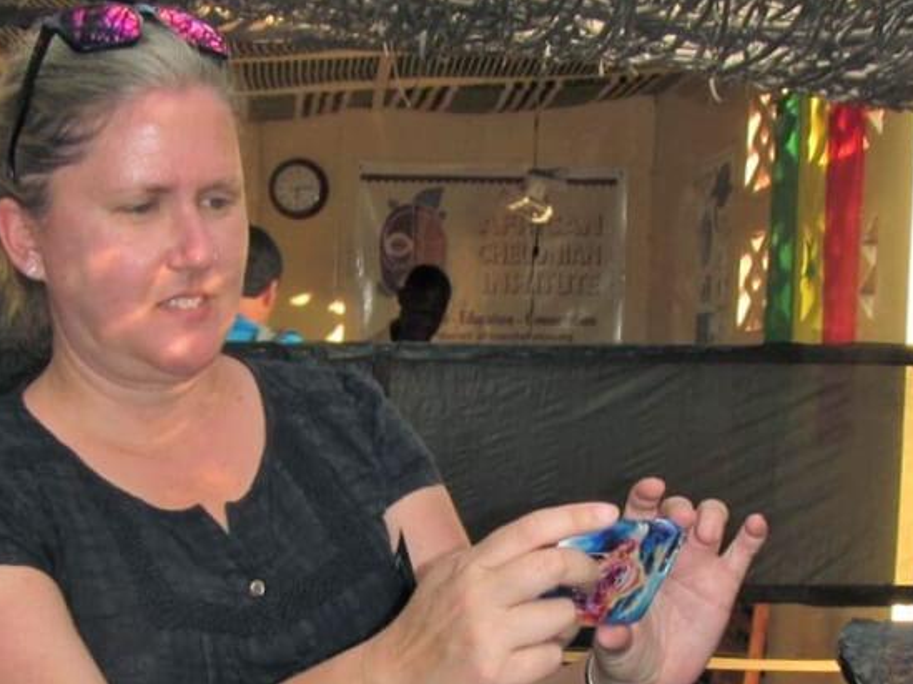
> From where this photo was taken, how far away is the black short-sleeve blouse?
The black short-sleeve blouse sits about 121 centimetres away.
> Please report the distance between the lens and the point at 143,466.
Looks like 129 centimetres.
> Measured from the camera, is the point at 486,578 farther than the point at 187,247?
No.
